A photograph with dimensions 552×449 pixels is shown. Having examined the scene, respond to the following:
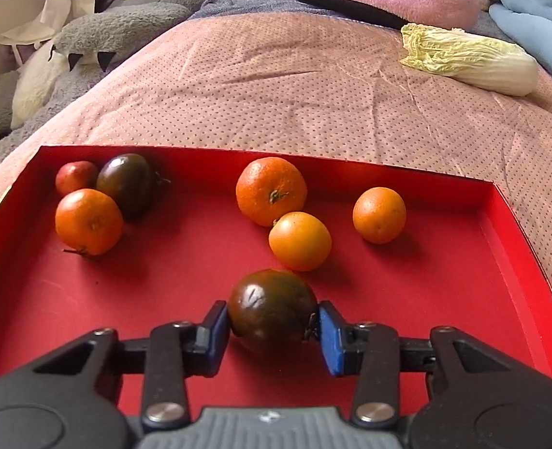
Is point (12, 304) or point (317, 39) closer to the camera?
point (12, 304)

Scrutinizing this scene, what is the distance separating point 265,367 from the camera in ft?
0.53

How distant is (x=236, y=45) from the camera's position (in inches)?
15.02

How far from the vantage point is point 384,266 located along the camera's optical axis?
0.21m

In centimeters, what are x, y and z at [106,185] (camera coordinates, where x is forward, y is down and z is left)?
(19.2, -2.3, 9.8)

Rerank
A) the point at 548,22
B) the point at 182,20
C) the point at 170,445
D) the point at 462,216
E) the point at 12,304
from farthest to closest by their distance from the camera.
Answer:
the point at 182,20 → the point at 548,22 → the point at 462,216 → the point at 12,304 → the point at 170,445

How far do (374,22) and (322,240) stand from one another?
47.1cm

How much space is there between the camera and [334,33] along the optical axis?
0.45 metres

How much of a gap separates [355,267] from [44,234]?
0.19 meters

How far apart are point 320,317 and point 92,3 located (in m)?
1.19

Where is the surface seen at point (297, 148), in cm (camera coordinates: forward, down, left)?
(28.0, -6.0, -1.7)

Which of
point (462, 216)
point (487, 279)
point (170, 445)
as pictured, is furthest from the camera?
point (462, 216)

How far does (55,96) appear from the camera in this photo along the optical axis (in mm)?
649

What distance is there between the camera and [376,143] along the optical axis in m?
0.30

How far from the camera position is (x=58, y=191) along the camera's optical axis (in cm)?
20.1

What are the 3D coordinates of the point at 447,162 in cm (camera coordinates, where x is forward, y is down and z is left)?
(29.2, -5.5, -15.3)

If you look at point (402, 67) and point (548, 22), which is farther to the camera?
point (548, 22)

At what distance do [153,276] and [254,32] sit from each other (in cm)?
36.1

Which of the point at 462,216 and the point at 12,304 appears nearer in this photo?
the point at 12,304

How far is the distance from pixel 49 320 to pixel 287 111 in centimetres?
25.9

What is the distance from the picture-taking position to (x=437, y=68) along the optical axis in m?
0.41

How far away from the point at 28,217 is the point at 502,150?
1.407 feet

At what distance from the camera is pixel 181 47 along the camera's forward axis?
0.38 metres
